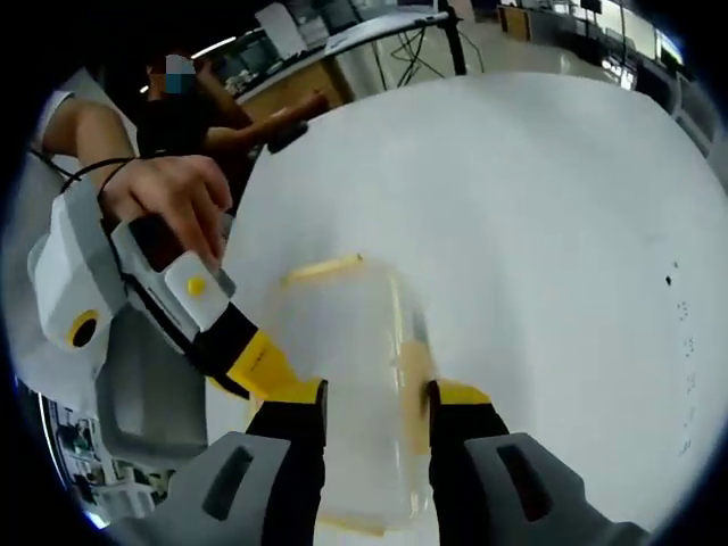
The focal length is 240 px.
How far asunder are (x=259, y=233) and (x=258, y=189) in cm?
12.3

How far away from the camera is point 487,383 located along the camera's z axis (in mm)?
155

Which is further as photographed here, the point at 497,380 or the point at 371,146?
the point at 371,146

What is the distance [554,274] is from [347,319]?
191 mm

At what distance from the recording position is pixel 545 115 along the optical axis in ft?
0.780

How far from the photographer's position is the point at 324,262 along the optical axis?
0.833ft

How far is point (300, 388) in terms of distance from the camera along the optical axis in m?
0.090

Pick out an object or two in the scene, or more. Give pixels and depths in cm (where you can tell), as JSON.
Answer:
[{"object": "white oval table", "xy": [535, 215], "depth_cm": 19.2}, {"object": "clear rectangular plastic food container", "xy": [353, 387]}, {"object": "yellow latch", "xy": [324, 269], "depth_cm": 24.8}]

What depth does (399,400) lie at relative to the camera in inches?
6.78

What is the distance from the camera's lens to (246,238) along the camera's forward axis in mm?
333

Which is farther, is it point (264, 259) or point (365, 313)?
point (264, 259)

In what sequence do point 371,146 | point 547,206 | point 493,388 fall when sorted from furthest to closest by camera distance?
1. point 371,146
2. point 547,206
3. point 493,388

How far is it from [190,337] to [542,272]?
0.245m

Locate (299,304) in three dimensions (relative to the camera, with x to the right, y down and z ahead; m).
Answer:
(-0.078, 0.029, 0.245)

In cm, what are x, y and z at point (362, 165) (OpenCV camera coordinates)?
(-1.6, -15.1, 30.3)

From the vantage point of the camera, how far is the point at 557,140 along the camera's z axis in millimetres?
214

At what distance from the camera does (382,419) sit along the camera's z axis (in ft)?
0.559

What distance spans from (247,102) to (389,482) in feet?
6.537
